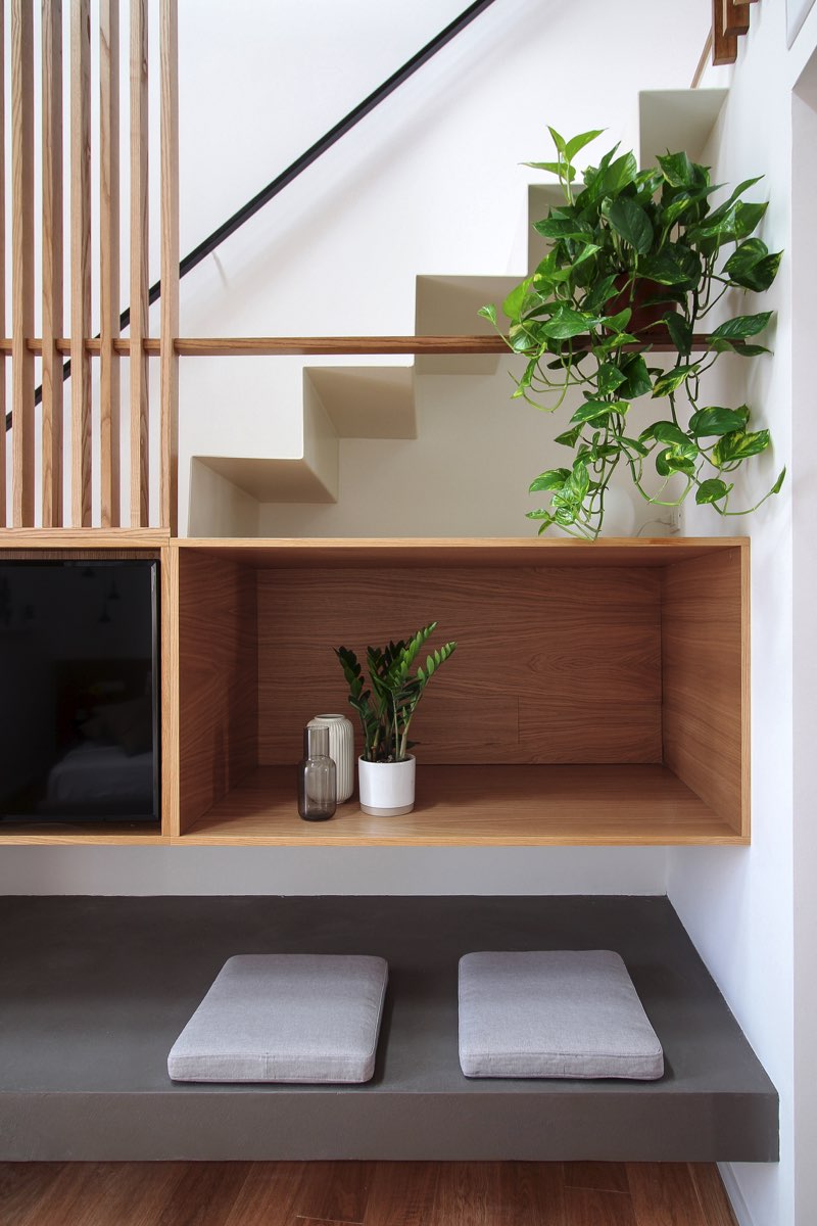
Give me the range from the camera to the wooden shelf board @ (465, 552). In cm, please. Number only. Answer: 190.8
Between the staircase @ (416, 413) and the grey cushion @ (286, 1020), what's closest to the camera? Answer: grey cushion
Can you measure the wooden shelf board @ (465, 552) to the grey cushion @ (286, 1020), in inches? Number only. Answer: 37.0
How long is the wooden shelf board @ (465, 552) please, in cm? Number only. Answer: 108.8
